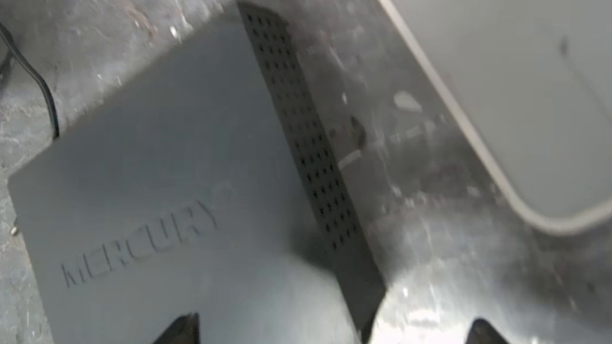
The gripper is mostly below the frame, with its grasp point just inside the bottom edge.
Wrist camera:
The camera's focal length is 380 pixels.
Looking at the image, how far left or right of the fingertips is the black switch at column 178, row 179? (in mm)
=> 52 mm left
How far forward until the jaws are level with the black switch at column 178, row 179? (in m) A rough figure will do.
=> 0.05 m
